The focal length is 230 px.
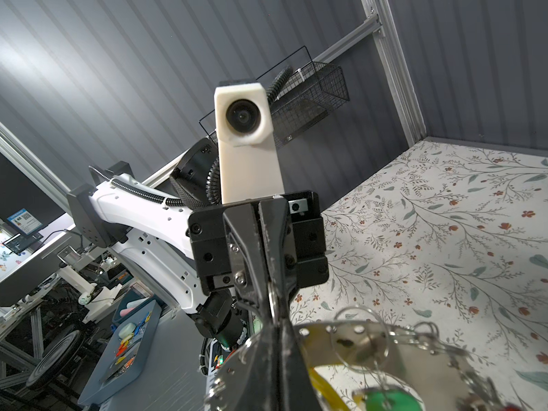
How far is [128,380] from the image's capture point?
658 millimetres

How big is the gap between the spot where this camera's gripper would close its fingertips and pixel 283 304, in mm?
11

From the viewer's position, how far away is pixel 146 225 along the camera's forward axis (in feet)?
1.108

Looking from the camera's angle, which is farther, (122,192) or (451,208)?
(451,208)

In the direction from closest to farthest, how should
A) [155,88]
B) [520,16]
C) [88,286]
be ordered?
[520,16] < [155,88] < [88,286]

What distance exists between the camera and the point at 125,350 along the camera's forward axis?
2.562ft

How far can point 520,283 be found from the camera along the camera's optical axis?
330mm

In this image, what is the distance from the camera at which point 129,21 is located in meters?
0.574

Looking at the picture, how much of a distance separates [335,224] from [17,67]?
0.893 meters

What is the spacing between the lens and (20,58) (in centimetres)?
56.3

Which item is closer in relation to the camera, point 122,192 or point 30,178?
point 122,192

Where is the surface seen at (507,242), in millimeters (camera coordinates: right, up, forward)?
(392, -57, 377)

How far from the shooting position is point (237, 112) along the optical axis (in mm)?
149

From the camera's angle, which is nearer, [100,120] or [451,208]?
[451,208]

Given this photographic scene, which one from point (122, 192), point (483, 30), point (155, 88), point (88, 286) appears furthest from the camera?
point (88, 286)

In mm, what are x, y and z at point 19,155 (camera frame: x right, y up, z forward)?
(-666, 124, 613)

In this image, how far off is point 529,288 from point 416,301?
0.474ft

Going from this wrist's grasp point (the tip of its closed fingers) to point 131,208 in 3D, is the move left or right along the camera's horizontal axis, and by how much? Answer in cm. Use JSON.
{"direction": "left", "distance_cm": 20.9}

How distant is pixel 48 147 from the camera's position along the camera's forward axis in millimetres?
633

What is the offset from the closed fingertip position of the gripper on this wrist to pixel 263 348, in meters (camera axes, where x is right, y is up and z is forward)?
(-0.005, 0.005, -0.019)

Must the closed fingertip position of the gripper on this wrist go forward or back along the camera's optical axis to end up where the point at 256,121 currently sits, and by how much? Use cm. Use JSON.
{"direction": "forward", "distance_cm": 5.7}

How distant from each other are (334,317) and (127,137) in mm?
689

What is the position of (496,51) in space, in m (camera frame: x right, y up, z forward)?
(0.470, 0.303, 0.467)

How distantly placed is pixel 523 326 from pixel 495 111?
18.91 inches

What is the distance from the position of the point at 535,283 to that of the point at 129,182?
61.9cm

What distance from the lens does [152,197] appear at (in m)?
0.347

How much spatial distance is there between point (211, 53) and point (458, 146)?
72.1 cm
